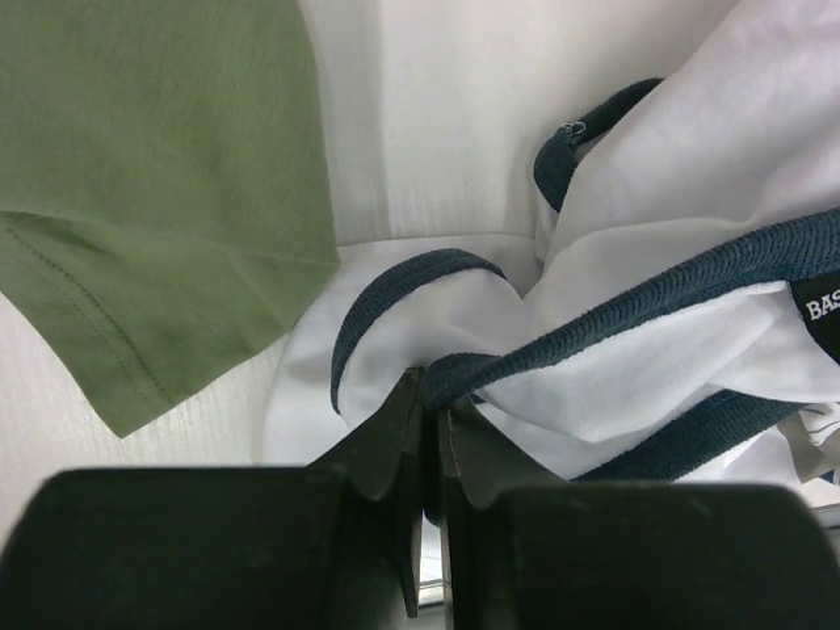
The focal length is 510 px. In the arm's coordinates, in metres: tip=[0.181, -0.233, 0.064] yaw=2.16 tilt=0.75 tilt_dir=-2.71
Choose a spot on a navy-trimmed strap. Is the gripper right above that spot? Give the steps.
Navy-trimmed strap: at (427, 268)
Spot straight below the gripper: (411, 347)
Gap right in the image ≈ 0.001 m
Gap up in the image ≈ 0.033 m
Image right, in the arm's axes = (cos(yaw), sin(yaw)) = (cos(2.16), sin(2.16)) = (-0.556, 0.831)
Image up, in the arm's axes = (-sin(yaw), cos(yaw)) = (-0.831, -0.556)
Move = gap right · image right + gap up · image up = 0.001 · (-0.556, 0.831) + 0.033 · (-0.831, -0.556) = (-0.028, -0.018) m
Goal = tip + move = (0.181, -0.233) + (-0.028, -0.018) = (0.153, -0.251) m
Distance to move = √((-0.028)² + (-0.018)²) = 0.033 m
Lined up (within 0.02 m)? 0.033 ≥ 0.02, so no
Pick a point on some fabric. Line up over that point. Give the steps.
Fabric: at (167, 236)
Spot straight below the gripper: (411, 347)
Gap right in the image ≈ -0.074 m
Gap up in the image ≈ 0.042 m
Image right, in the arm's axes = (cos(yaw), sin(yaw)) = (cos(2.16), sin(2.16)) = (-0.556, 0.831)
Image up, in the arm's axes = (-sin(yaw), cos(yaw)) = (-0.831, -0.556)
Move = gap right · image right + gap up · image up = -0.074 · (-0.556, 0.831) + 0.042 · (-0.831, -0.556) = (0.006, -0.085) m
Goal = tip + move = (0.181, -0.233) + (0.006, -0.085) = (0.187, -0.318) m
Distance to move = √(0.006² + (-0.085)²) = 0.085 m
Lined up already (within 0.02 m)? 0.085 ≥ 0.02, so no
